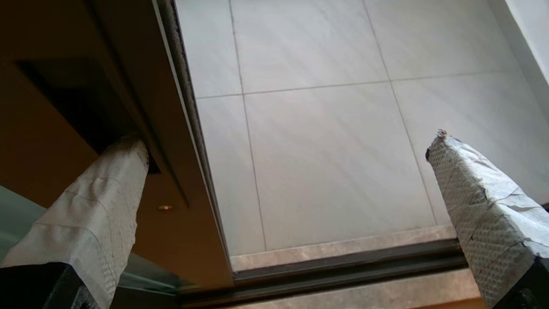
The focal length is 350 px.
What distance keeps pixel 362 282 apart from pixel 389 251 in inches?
5.82

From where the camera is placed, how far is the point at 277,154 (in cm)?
128.8

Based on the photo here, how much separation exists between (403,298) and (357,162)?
479 millimetres

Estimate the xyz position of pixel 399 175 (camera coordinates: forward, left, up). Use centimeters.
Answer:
(130.5, -45.3, -7.8)

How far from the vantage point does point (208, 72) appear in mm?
1396

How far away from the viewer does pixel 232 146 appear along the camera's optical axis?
128.1 centimetres

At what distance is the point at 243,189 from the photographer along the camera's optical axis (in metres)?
1.222

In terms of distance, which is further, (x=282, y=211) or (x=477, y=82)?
(x=477, y=82)

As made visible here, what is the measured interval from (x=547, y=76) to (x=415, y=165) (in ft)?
2.268

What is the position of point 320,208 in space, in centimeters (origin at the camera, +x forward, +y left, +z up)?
(122.5, -15.6, -18.7)

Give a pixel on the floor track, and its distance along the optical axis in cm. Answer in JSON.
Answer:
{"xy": [336, 269], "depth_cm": 112.4}

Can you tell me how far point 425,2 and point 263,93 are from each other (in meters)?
0.924

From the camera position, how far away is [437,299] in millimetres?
1095

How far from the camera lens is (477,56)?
157.3 cm

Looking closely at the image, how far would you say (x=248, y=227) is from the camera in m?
1.172

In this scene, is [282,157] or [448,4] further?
[448,4]

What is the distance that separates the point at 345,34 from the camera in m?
1.547
